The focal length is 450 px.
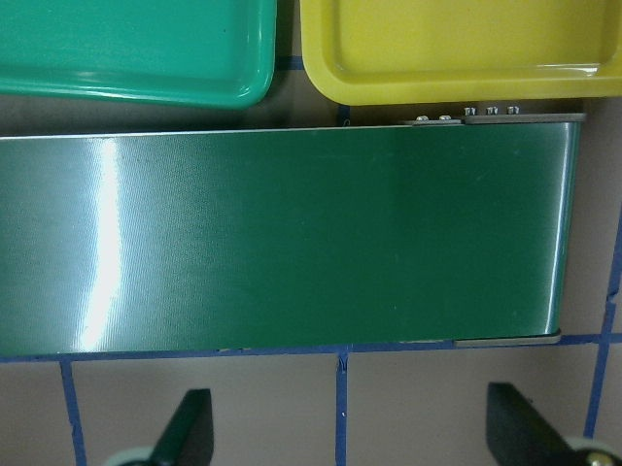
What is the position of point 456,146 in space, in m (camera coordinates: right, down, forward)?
(0.091, -0.055, 0.288)

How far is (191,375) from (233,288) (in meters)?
0.14

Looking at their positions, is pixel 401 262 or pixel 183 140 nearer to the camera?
pixel 183 140

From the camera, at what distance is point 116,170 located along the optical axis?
0.29 meters

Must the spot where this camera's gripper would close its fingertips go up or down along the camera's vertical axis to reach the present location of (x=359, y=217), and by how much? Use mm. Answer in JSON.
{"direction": "up", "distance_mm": 68}

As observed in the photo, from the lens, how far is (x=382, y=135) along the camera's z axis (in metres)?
0.28

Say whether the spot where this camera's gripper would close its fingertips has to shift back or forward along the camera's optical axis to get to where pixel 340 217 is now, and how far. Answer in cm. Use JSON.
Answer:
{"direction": "forward", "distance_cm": 13.8}

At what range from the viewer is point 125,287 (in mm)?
307

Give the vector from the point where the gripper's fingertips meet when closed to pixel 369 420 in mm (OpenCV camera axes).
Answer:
(41, 117, 260)

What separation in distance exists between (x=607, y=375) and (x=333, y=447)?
264 millimetres

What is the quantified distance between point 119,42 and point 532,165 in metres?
0.30

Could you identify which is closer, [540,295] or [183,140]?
[183,140]

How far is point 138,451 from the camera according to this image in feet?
1.39

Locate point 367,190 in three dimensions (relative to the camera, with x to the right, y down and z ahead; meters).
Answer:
(0.036, -0.028, 0.294)

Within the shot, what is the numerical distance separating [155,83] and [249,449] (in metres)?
0.33

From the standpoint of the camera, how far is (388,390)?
0.41m

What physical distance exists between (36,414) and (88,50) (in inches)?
12.66

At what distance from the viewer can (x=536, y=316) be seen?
321 millimetres

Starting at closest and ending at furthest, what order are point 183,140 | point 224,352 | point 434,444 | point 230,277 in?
point 183,140 < point 230,277 < point 224,352 < point 434,444

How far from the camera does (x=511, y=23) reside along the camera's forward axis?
0.33m

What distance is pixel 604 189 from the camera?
37.1 centimetres

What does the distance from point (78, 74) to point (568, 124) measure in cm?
34.0

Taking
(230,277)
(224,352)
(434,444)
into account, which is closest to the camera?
(230,277)

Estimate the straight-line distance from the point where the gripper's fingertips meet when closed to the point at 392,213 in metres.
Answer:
0.16

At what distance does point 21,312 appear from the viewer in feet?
1.01

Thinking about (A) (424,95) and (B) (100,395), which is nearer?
(A) (424,95)

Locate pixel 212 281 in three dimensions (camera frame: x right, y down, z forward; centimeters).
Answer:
(-6.8, 3.3, 30.7)
